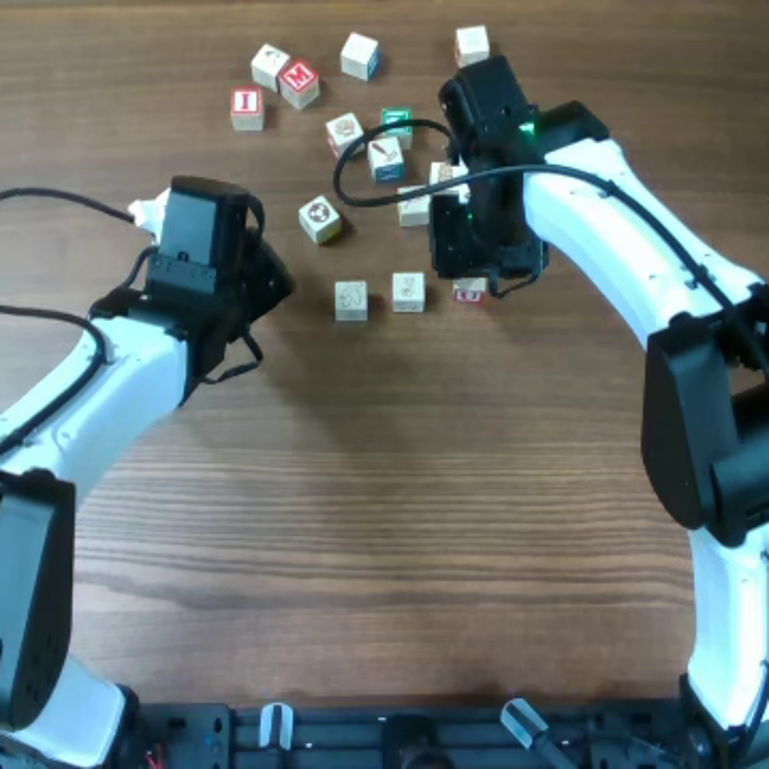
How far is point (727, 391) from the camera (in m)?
0.507
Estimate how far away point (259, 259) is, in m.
0.800
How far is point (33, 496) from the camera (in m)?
0.450
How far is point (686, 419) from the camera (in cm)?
50.7
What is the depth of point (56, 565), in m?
0.460
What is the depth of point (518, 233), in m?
0.762
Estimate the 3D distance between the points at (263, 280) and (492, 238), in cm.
18.9
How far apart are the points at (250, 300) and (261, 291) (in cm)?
2.3
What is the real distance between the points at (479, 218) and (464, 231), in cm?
3.3
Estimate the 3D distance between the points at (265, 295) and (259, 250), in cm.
3.7
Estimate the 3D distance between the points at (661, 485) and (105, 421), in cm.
32.1
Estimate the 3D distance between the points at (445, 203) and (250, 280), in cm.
18.0
